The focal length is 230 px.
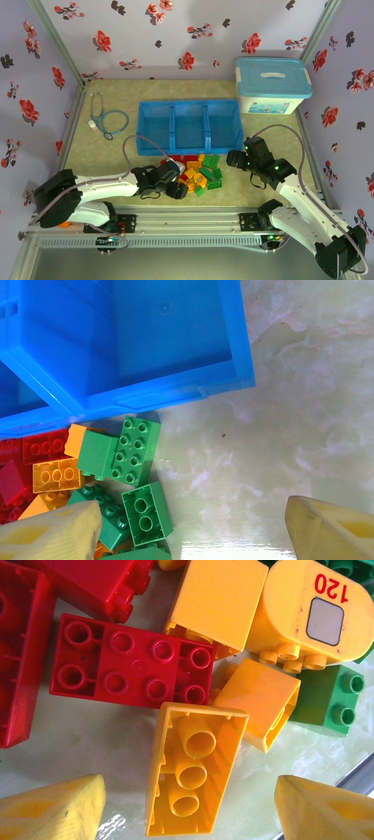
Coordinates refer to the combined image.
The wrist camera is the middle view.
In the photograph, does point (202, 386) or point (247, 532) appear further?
point (247, 532)

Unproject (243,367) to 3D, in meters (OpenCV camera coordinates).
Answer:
(0.037, -0.036, 0.152)

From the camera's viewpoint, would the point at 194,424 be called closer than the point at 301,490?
No

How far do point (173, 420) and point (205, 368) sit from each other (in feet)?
0.257

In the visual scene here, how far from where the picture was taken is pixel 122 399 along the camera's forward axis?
184mm

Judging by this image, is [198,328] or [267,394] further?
[198,328]

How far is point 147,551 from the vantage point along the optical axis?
0.191 meters

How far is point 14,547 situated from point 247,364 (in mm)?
144

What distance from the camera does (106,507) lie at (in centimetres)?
21.4

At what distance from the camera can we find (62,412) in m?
0.193

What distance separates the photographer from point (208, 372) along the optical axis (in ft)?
0.538

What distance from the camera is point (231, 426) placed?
210 millimetres

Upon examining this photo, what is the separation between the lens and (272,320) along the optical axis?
0.211 m

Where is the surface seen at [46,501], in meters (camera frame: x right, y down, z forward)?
(-0.145, 0.083, 0.229)

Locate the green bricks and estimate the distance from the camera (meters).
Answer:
[135, 450], 0.215 meters

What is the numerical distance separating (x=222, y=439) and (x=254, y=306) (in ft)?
0.431

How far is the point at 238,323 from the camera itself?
143 millimetres

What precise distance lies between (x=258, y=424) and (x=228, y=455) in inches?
1.55
